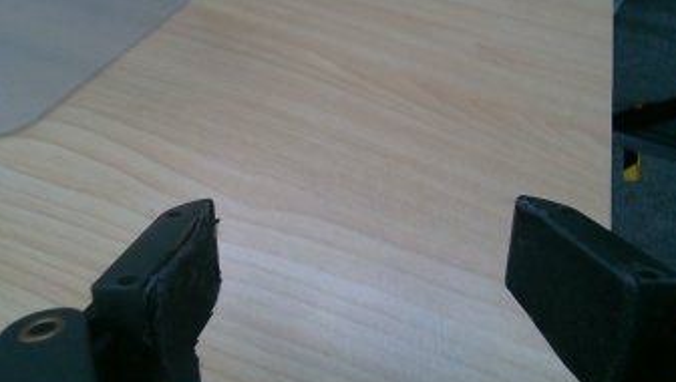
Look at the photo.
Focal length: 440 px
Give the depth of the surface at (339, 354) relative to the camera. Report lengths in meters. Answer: 0.150 m.
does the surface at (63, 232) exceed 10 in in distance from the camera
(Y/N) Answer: N.
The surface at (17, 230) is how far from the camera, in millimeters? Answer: 172 mm.
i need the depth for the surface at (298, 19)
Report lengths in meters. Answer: 0.279 m.
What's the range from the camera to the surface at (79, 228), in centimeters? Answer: 17.4 cm.
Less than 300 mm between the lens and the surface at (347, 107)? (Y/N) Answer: Y.
